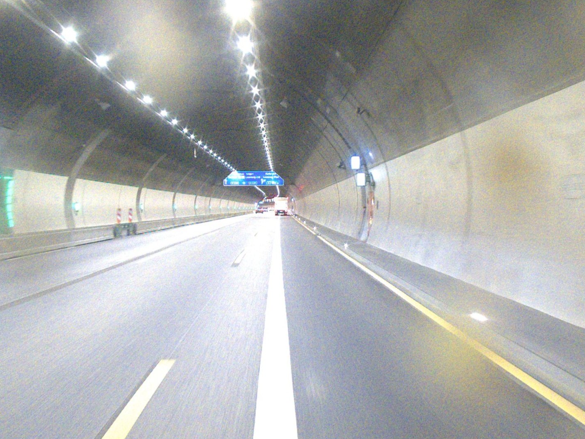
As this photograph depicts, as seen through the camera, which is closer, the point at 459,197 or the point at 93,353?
the point at 93,353

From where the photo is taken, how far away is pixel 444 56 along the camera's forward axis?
42.5ft

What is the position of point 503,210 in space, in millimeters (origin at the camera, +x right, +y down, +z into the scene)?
(3813, -159, 11981)

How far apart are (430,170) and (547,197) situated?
7551 millimetres

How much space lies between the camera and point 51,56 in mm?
25546

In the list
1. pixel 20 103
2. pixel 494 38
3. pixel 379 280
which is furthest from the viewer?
pixel 20 103

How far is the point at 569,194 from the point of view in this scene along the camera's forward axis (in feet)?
30.4

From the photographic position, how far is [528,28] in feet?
30.6

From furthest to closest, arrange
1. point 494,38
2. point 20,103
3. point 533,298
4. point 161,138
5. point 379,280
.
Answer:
1. point 161,138
2. point 20,103
3. point 379,280
4. point 494,38
5. point 533,298

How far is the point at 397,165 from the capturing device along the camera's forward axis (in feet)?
71.8

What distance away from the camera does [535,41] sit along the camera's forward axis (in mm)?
9251

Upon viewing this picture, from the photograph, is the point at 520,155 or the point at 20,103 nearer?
the point at 520,155

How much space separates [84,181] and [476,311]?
37338 millimetres

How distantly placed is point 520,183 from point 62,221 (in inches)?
1291

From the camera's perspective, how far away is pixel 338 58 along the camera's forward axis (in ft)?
67.0

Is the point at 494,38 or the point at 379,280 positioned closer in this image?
the point at 494,38

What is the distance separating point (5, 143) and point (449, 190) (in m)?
21.0

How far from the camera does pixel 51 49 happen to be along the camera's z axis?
2493cm

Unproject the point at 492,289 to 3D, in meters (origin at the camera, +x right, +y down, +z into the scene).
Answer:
(3.52, 1.17, 11.68)

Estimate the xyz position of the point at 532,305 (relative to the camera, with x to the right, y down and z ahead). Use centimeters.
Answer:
(355, 121, 984)

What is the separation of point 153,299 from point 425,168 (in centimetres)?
954

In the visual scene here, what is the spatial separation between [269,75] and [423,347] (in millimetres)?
24556

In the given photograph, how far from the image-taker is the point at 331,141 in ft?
117
